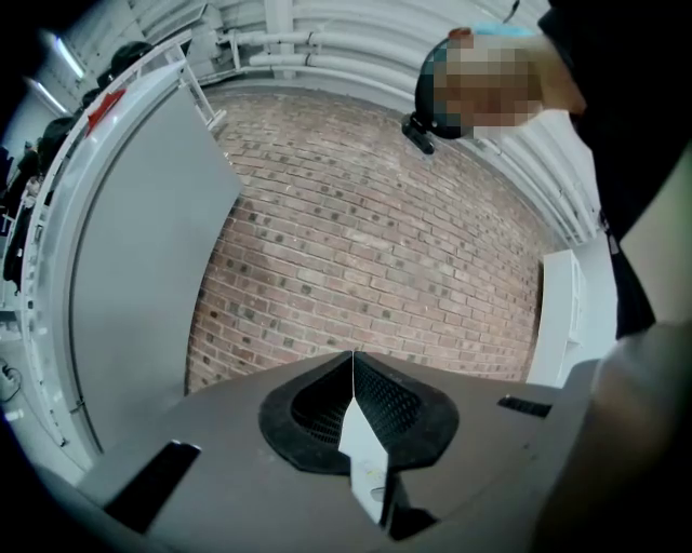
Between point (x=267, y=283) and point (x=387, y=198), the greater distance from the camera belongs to point (x=387, y=198).
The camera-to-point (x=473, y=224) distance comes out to 0.812 m.
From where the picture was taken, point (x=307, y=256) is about 0.665 m away.
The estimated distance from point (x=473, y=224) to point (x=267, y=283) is 1.141 m.
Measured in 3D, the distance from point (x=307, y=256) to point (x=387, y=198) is 0.478 m.
